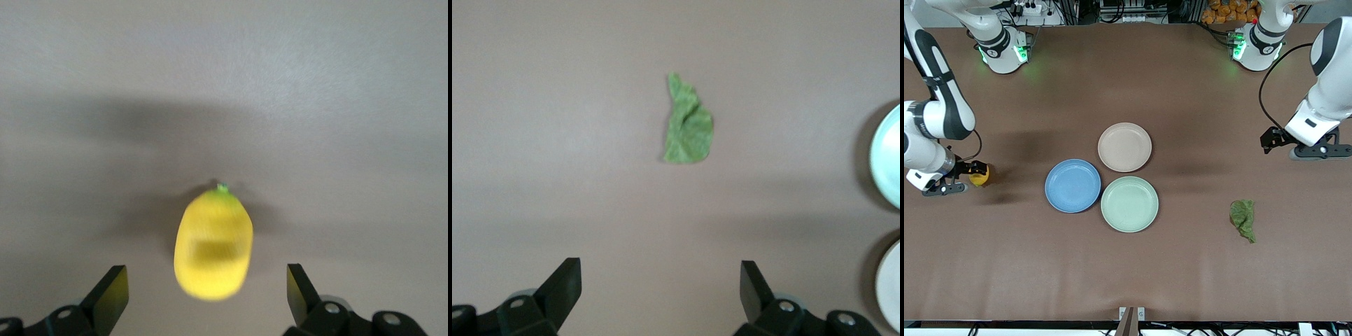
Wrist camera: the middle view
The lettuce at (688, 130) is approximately 7 cm in width.
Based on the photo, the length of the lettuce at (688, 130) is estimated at 13 cm.
